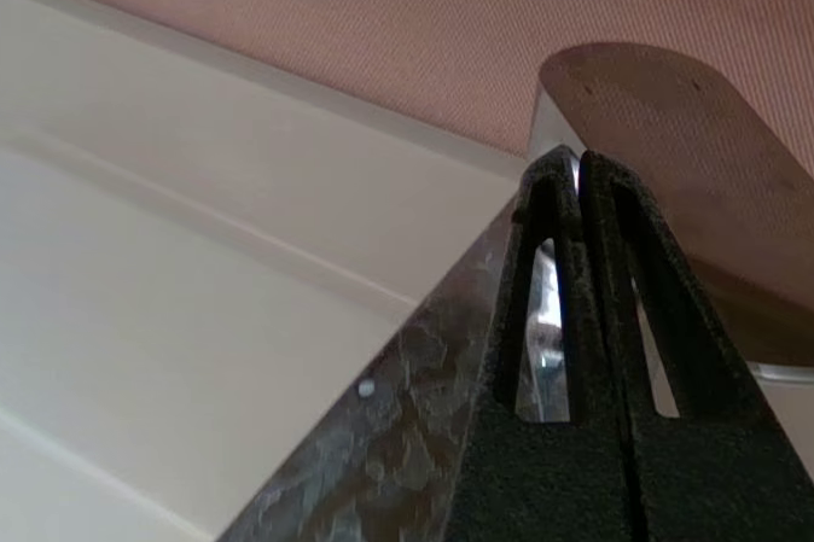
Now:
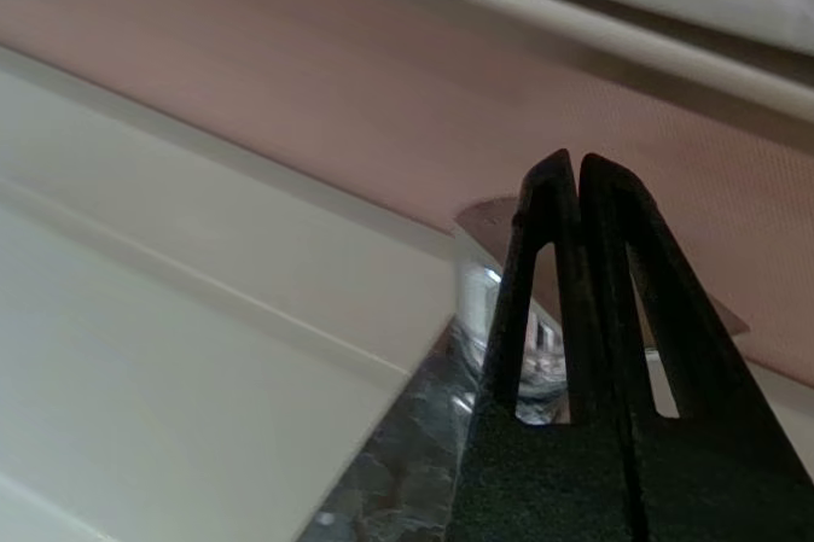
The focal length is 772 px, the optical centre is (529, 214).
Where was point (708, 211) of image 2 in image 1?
[811, 82]
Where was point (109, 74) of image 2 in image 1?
[147, 1]
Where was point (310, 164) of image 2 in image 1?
[356, 81]
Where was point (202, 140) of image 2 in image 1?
[241, 63]
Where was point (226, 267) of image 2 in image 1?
[265, 212]
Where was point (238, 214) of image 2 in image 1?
[278, 144]
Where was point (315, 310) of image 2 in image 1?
[360, 254]
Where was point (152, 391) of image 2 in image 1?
[183, 339]
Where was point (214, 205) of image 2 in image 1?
[253, 137]
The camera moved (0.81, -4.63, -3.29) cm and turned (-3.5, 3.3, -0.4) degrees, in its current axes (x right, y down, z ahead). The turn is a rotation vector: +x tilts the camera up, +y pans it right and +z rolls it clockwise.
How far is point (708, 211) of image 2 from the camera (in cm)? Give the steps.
In image 1: (811, 82)
Lens distortion: small
Corrected for the turn = (811, 82) rotated by (3.5, -3.3, 0.4) degrees = (766, 38)
Disparity in y = 38 - 211 = -173 px
Pixels from centre = 38 - 214 = -176 px
Depth = (focal length × move down - pixels from centre × move ahead) / disparity = (772 × (-4.63) - (-176) × (-3.29)) / (-173) = (-3574.36 - 579.04) / (-173) = -4153.4 / (-173) = 24.0 cm
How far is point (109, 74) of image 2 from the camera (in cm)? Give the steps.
In image 1: (147, 1)
Lens distortion: small
Corrected for the turn = (147, 1) rotated by (3.5, -3.3, 0.4) degrees = (83, -61)
Disparity in y = -61 - 74 = -135 px
Pixels from centre = -61 - 214 = -275 px
Depth = (focal length × move down - pixels from centre × move ahead) / disparity = (772 × (-4.63) - (-275) × (-3.29)) / (-135) = (-3574.36 - 904.75) / (-135) = -4479.11 / (-135) = 33.2 cm
